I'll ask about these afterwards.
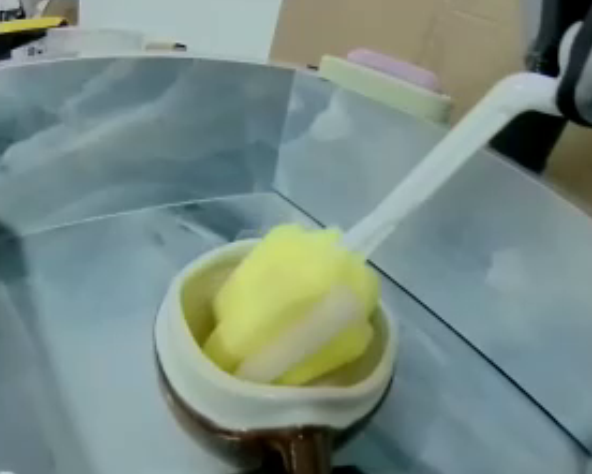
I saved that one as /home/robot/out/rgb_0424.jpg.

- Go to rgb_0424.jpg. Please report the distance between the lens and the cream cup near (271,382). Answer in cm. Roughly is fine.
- 10 cm
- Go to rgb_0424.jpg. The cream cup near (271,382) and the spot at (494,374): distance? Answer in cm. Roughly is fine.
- 20 cm
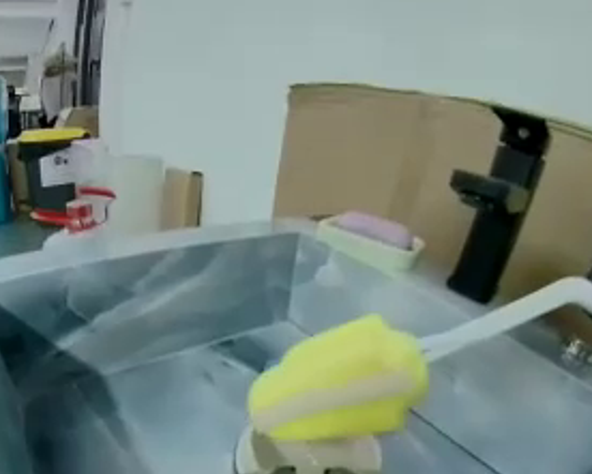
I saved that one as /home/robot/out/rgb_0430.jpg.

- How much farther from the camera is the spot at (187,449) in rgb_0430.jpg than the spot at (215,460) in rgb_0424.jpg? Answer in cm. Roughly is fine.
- 10 cm
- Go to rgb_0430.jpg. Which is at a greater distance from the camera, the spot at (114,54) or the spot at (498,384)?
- the spot at (114,54)
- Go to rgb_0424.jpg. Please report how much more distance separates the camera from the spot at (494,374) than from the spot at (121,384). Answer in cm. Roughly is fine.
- 7 cm
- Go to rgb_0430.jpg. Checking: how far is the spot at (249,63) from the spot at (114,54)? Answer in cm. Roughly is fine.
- 143 cm
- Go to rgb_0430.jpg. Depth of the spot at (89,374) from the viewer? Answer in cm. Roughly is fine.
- 26 cm
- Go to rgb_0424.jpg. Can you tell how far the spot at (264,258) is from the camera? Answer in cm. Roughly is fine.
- 11 cm
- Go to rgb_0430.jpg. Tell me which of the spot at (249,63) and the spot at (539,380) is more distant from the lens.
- the spot at (249,63)
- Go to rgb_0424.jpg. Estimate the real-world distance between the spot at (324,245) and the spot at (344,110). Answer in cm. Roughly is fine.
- 21 cm
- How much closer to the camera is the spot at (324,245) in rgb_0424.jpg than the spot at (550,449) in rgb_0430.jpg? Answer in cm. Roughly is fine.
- 8 cm
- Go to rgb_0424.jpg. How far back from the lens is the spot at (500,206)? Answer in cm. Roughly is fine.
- 20 cm
